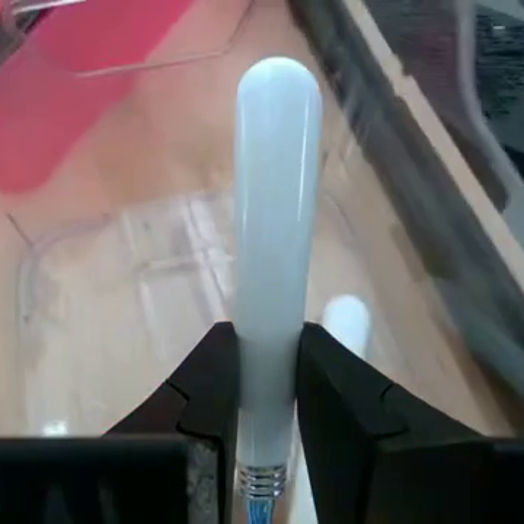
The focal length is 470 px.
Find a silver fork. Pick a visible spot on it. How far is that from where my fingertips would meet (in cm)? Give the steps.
Where the fingertips would meet: at (265, 345), depth ≈ 10.9 cm
Silver fork: at (275, 232), depth ≈ 9.4 cm
Ahead = object depth - fingertip depth = 9.4 - 10.9 = -1.5 cm
Right of the fingertips ≈ 0.1 cm
Down from the fingertips ≈ -2.5 cm
Total distance = sqrt(ahead^2 + right^2 + down^2) = sqrt((-1.5)^2 + 0.1^2 + (-2.5)^2) = 2.9 cm
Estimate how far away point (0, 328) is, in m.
0.19
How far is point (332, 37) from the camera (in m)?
0.25
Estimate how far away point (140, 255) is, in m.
0.20
